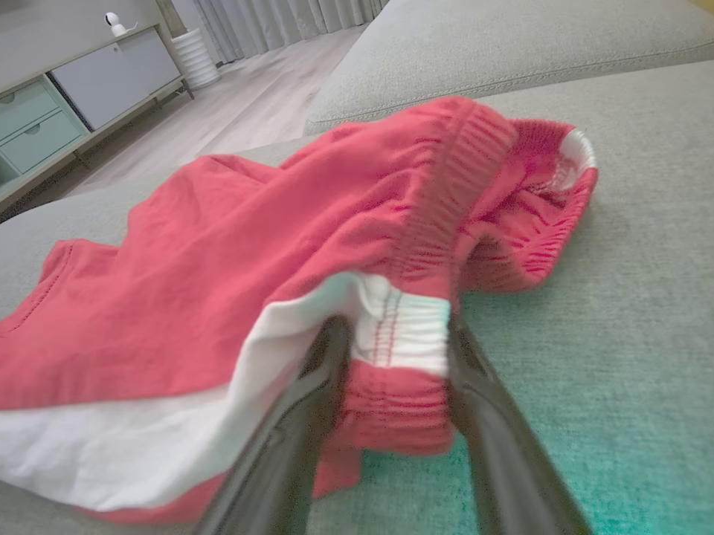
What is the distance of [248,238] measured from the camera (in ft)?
0.414

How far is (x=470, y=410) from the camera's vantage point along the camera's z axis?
71 mm

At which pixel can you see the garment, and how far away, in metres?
(247,261), 0.126 metres

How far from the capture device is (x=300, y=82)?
2264 mm

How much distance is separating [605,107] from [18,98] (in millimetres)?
2451

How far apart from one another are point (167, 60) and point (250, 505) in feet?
10.612

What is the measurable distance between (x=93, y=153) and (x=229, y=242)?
2.948 meters

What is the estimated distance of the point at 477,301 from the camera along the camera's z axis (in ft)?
0.422

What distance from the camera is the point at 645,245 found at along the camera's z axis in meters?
0.124

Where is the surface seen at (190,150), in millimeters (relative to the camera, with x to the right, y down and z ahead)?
(-804, -563, 1883)

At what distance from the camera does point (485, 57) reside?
448mm

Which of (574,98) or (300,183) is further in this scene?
(574,98)

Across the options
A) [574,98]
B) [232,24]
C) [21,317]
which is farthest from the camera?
[232,24]

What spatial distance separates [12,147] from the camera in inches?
70.01

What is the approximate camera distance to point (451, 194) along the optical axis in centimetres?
10.1

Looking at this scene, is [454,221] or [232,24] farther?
[232,24]

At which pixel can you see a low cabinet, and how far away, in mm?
(24, 111), 1838 mm

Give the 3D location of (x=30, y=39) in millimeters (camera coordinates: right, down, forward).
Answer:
(-1812, -1265, 2167)

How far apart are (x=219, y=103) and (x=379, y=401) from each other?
2729mm
